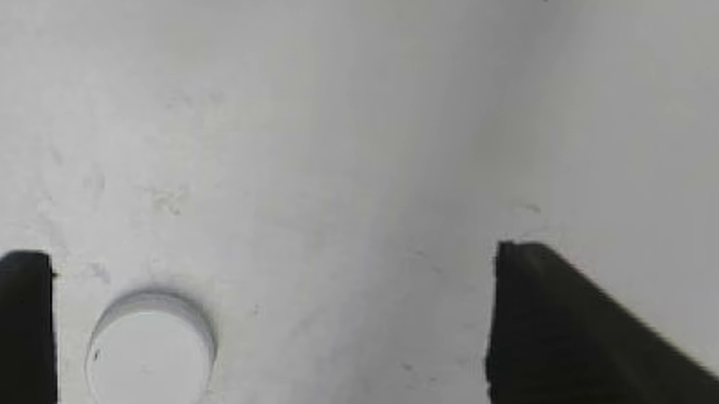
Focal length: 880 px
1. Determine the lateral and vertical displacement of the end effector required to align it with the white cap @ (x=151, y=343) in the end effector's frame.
0.037 meters left / 0.099 meters down.
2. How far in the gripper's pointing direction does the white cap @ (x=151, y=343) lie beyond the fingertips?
Approx. 0.121 meters.
